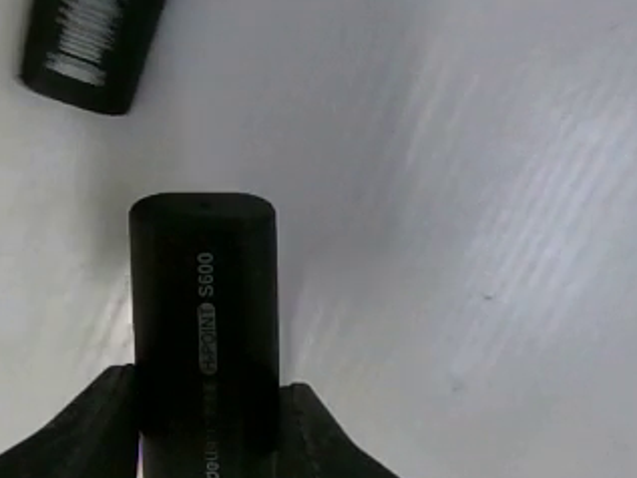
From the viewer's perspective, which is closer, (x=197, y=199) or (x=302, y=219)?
(x=197, y=199)

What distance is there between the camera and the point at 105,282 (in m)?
0.175

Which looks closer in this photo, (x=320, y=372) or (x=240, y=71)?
(x=240, y=71)

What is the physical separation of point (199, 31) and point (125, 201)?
0.039 metres

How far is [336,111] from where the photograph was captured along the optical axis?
166 millimetres

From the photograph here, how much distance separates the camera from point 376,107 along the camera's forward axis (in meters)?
0.167

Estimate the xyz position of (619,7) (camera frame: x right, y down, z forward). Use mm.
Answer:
(58, -45, 164)

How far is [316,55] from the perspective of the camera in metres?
0.162

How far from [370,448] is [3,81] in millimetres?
121

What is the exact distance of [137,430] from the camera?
13.5 centimetres

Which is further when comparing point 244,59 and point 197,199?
point 244,59

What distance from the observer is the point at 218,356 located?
135 millimetres

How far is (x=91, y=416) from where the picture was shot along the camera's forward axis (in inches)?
4.44

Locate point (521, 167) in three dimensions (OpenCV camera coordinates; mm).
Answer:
(43, -15, 174)

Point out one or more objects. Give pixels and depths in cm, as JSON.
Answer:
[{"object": "yellow-capped highlighter", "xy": [203, 400], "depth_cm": 13.7}]

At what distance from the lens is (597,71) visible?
0.552ft

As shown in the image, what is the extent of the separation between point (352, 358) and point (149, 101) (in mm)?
75

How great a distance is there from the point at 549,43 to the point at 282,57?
5.3 cm
